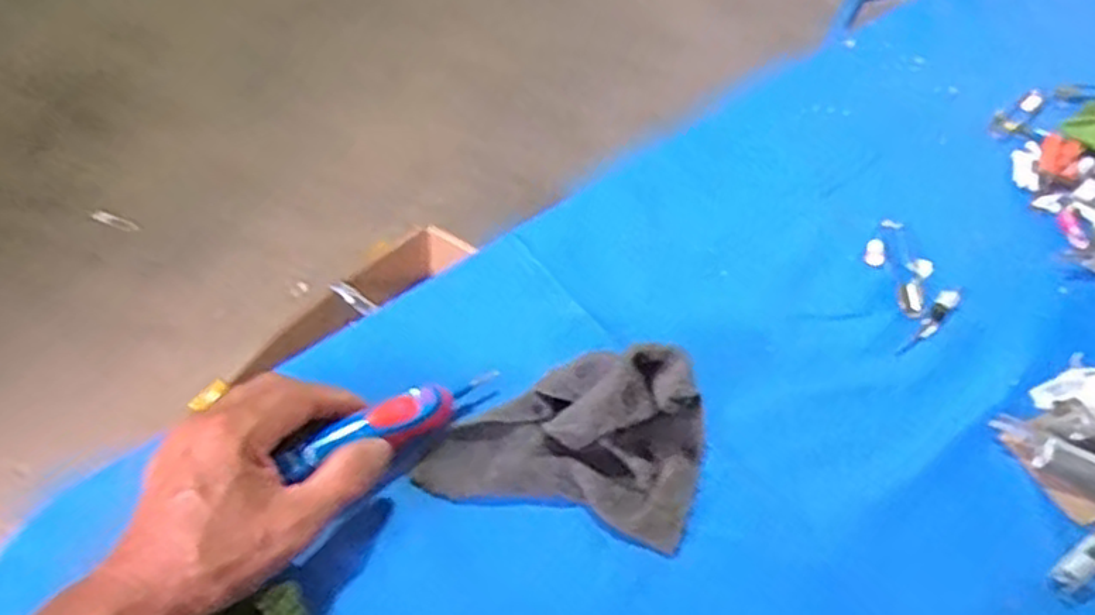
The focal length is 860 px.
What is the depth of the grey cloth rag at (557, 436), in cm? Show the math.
Opposite edges: (410, 472), (700, 472)
Physical size across the line of sight: about 16.2 cm
Size in the image = 700 - 410 = 290 px
Depth = focal length * physical size / size in the image = 860 * 16.2 / 290 = 48.0 cm
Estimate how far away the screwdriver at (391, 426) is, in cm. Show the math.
Opposite edges: (277, 467), (496, 374)
Physical size across the line of sight: about 13.0 cm
Size in the image = sqrt((496 - 277)^2 + (467 - 374)^2) = 238 px
Depth = focal length * physical size / size in the image = 860 * 13.0 / 238 = 47.0 cm
